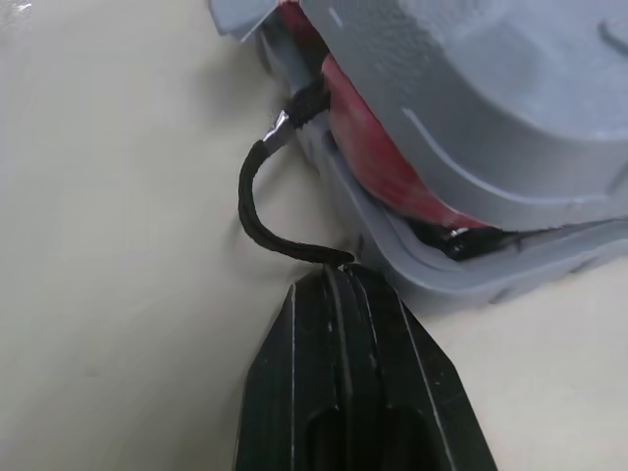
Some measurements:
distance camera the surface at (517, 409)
8.2cm.
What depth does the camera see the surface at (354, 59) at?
6.7cm.
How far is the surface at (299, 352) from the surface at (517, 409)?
5.4cm.
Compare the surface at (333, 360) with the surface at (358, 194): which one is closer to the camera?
The surface at (333, 360).
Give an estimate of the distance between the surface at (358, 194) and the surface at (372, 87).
2.3cm.
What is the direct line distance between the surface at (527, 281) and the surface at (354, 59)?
5.8cm.
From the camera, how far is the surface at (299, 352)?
6.2cm.
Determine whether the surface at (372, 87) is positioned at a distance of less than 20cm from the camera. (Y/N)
Y.
